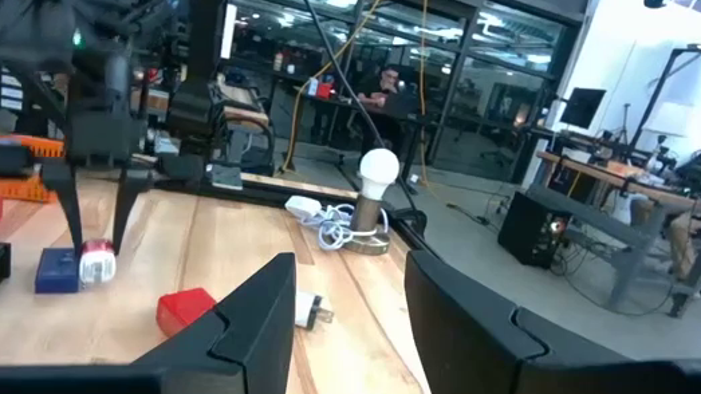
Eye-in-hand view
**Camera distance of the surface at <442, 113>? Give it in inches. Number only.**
170.0

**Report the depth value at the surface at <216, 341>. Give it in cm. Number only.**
6.3

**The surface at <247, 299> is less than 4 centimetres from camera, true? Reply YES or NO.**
NO.

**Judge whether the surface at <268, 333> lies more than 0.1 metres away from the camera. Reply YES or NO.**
NO.

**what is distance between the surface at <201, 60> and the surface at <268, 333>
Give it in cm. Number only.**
65.0

